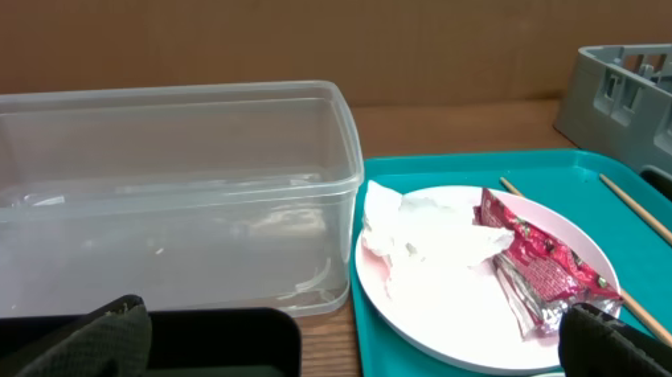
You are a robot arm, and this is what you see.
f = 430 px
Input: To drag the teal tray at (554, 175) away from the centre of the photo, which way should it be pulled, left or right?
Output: right
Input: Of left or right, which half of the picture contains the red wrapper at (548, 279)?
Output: right
